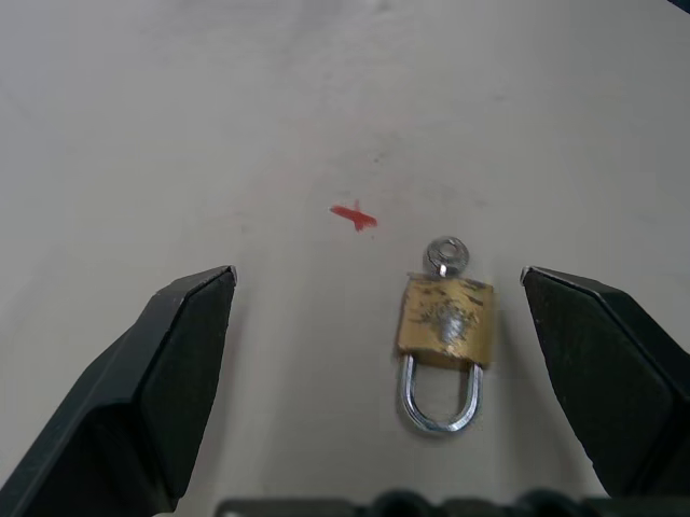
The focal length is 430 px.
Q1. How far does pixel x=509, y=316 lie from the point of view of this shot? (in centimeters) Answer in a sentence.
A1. It's 11 cm away.

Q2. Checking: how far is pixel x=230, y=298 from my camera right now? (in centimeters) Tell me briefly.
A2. Somewhere near 11 cm.

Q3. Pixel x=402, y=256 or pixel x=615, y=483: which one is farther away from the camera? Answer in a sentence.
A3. It's pixel x=402, y=256.

